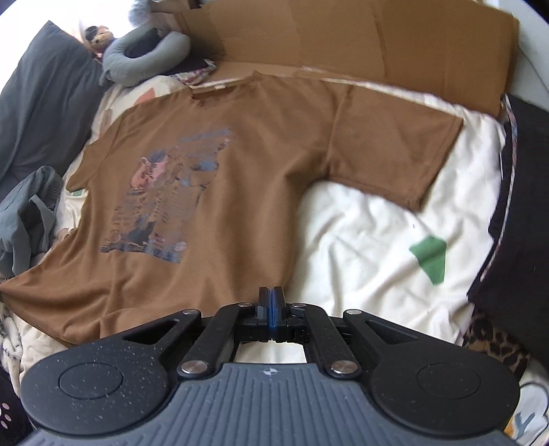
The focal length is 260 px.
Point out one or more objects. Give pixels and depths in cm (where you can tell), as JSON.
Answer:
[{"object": "black cloth", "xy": [515, 213]}, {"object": "cardboard", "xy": [343, 37], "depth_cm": 36.9}, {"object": "brown T-shirt", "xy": [240, 164], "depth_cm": 35.1}]

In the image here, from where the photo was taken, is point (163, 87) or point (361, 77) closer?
point (361, 77)

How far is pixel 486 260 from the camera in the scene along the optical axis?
0.171m

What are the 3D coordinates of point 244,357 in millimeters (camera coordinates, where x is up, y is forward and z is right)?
(-120, 229, -28)

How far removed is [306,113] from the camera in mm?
367

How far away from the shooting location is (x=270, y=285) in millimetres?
259

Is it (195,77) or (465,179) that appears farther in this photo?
(195,77)

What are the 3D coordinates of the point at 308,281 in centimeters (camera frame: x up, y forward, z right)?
(-4.8, 25.4, 3.5)

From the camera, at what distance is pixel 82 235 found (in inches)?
15.73

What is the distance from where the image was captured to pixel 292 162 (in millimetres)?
311

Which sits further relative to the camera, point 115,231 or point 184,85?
point 184,85

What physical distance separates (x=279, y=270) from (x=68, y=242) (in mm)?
455

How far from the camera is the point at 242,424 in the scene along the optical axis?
0.128ft

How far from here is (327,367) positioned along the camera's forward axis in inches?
2.22

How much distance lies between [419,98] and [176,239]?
435 millimetres

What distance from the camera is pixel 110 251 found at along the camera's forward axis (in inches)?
13.94

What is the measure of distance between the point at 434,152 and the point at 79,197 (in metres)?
0.698

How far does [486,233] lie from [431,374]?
0.248 m
